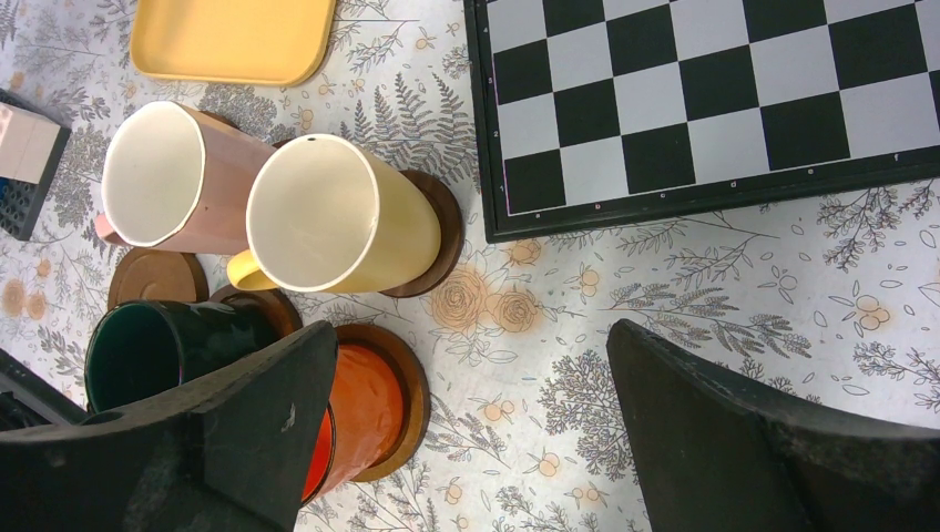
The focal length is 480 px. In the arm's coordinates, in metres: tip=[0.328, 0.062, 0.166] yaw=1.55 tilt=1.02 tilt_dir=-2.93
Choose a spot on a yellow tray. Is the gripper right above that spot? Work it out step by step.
Yellow tray: pixel (230, 41)
Going straight down, the gripper lands at: (565, 324)
Gap right in the picture ≈ -0.283 m
Gap up in the picture ≈ 0.244 m
Picture right, in the arm's axes = (cos(yaw), sin(yaw)) = (cos(1.55), sin(1.55)) = (0.021, 1.000)
Picture up, in the arm's axes = (-sin(yaw), cos(yaw)) = (-1.000, 0.021)
Move = gap right * picture right + gap up * picture up = -0.283 * (0.021, 1.000) + 0.244 * (-1.000, 0.021) = (-0.250, -0.278) m
Target = tip + move = (0.328, 0.062) + (-0.250, -0.278) = (0.078, -0.216) m
Distance to move = sqrt((-0.250)^2 + (-0.278)^2) = 0.374 m
Lined up (within 0.02 m)? 0.374 >= 0.02, so no
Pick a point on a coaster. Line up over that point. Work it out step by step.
Coaster: pixel (377, 338)
Going straight down, the gripper lands at: (565, 324)
Gap right in the picture ≈ -0.131 m
Gap up in the picture ≈ -0.010 m
Picture right, in the arm's axes = (cos(yaw), sin(yaw)) = (cos(1.55), sin(1.55)) = (0.021, 1.000)
Picture up, in the arm's axes = (-sin(yaw), cos(yaw)) = (-1.000, 0.021)
Move = gap right * picture right + gap up * picture up = -0.131 * (0.021, 1.000) + (-0.010) * (-1.000, 0.021) = (0.007, -0.131) m
Target = tip + move = (0.328, 0.062) + (0.007, -0.131) = (0.335, -0.069) m
Distance to move = sqrt(0.007^2 + (-0.131)^2) = 0.131 m
Lined up to begin with (within 0.02 m)? 0.131 >= 0.02, so no
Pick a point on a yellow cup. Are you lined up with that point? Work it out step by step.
Yellow cup: pixel (340, 221)
Going straight down, the gripper lands at: (565, 324)
Gap right in the picture ≈ -0.118 m
Gap up in the picture ≈ 0.062 m
Picture right, in the arm's axes = (cos(yaw), sin(yaw)) = (cos(1.55), sin(1.55)) = (0.021, 1.000)
Picture up, in the arm's axes = (-sin(yaw), cos(yaw)) = (-1.000, 0.021)
Move = gap right * picture right + gap up * picture up = -0.118 * (0.021, 1.000) + 0.062 * (-1.000, 0.021) = (-0.064, -0.117) m
Target = tip + move = (0.328, 0.062) + (-0.064, -0.117) = (0.264, -0.055) m
Distance to move = sqrt((-0.064)^2 + (-0.117)^2) = 0.133 m
Lined up (within 0.02 m)? 0.133 >= 0.02, so no
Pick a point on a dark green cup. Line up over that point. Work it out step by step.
Dark green cup: pixel (145, 351)
Going straight down, the gripper lands at: (565, 324)
Gap right in the picture ≈ -0.285 m
Gap up in the picture ≈ -0.019 m
Picture right, in the arm's axes = (cos(yaw), sin(yaw)) = (cos(1.55), sin(1.55)) = (0.021, 1.000)
Picture up, in the arm's axes = (-sin(yaw), cos(yaw)) = (-1.000, 0.021)
Move = gap right * picture right + gap up * picture up = -0.285 * (0.021, 1.000) + (-0.019) * (-1.000, 0.021) = (0.013, -0.285) m
Target = tip + move = (0.328, 0.062) + (0.013, -0.285) = (0.341, -0.223) m
Distance to move = sqrt(0.013^2 + (-0.285)^2) = 0.285 m
Lined up to begin with (within 0.02 m)? 0.285 >= 0.02, so no
